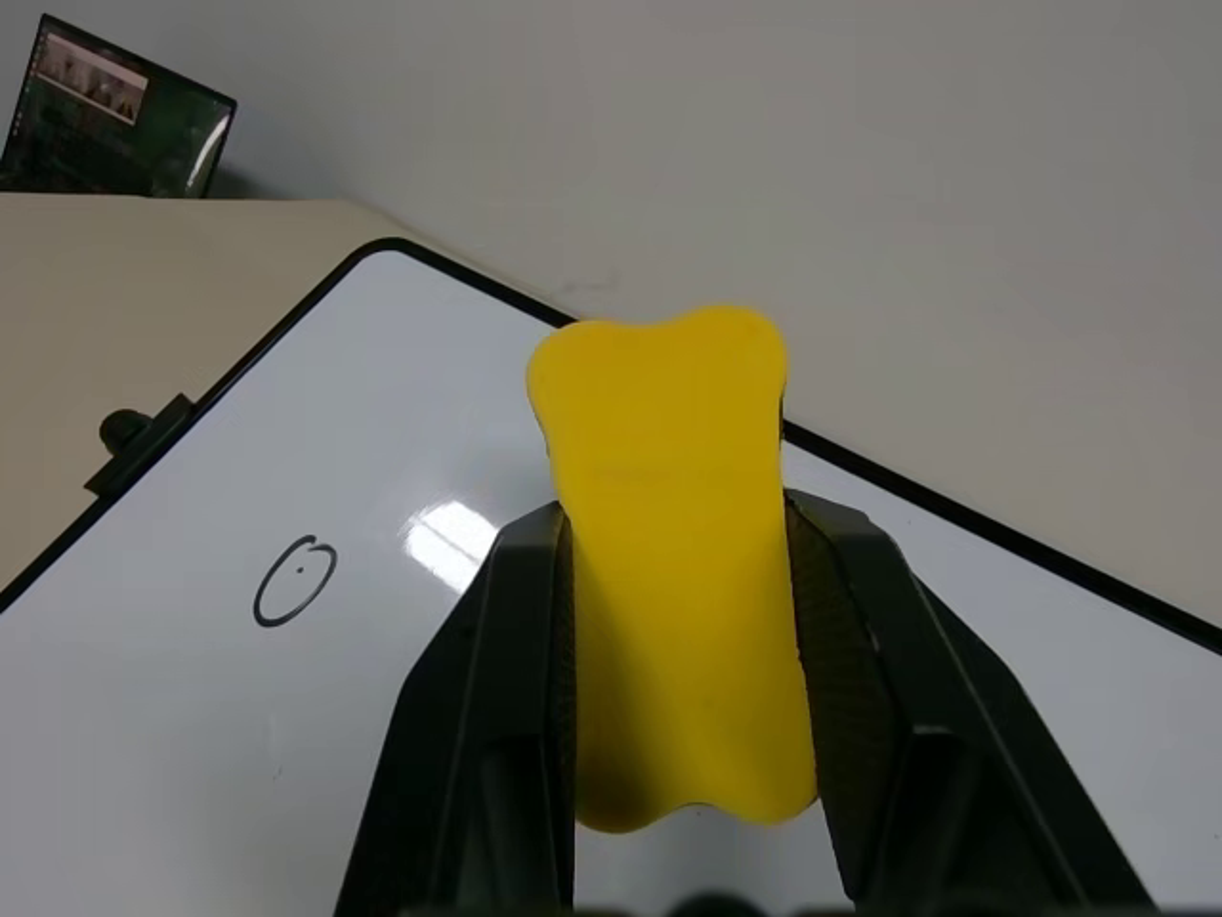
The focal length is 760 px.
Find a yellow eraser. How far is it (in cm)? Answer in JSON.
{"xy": [673, 554], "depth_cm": 9.3}
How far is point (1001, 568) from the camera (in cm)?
14.1
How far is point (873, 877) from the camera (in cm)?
7.0
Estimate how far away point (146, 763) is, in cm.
15.5
